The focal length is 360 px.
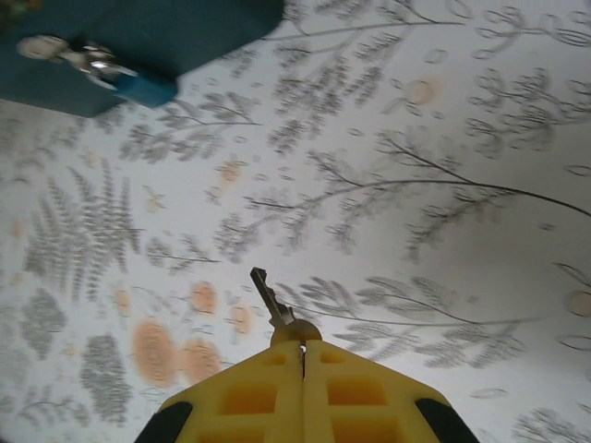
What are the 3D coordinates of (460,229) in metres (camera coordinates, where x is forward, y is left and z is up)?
(0.129, -0.058, -0.003)

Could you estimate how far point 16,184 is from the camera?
1.004 ft

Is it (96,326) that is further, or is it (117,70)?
(96,326)

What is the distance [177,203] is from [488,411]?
6.84 inches

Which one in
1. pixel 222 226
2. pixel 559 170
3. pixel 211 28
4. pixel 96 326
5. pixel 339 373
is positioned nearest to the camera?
pixel 339 373

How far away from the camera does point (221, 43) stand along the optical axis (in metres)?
0.171

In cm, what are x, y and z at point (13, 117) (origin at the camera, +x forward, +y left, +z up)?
(30.5, 24.4, 8.9)

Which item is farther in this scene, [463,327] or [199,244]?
[199,244]

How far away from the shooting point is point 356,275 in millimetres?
150

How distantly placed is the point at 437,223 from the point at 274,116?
0.087 metres

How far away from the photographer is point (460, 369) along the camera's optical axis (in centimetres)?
13.0

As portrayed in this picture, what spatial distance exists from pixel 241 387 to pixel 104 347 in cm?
21.7

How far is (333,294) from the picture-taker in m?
0.156

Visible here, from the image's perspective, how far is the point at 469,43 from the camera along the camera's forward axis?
0.126m

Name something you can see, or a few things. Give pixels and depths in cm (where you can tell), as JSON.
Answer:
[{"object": "padlock", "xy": [138, 87], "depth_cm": 18.4}, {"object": "key", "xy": [271, 298]}]

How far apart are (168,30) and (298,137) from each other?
0.238ft

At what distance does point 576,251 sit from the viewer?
11.2 cm

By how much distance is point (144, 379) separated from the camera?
0.223 metres
